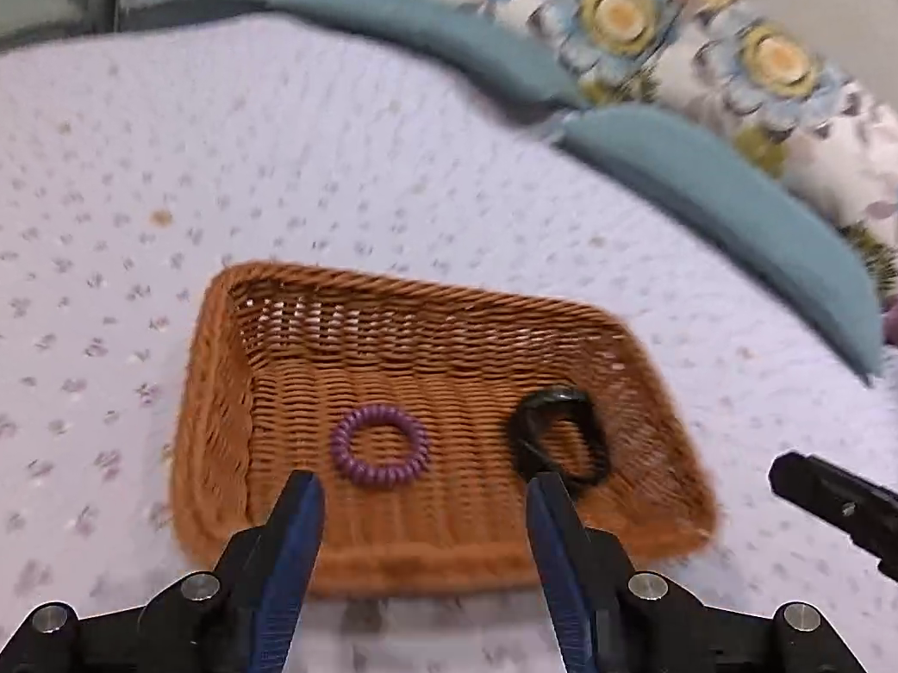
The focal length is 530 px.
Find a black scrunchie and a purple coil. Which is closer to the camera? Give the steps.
Black scrunchie: pixel (552, 403), depth ≈ 30.8 cm
Purple coil: pixel (356, 470), depth ≈ 26.9 cm
Comparison: 26.9 < 30.8
Closer to the camera: purple coil
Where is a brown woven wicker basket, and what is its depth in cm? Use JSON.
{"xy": [289, 345], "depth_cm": 32.4}
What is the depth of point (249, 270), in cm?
29.6
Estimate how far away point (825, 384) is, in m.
0.56
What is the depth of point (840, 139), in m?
0.68
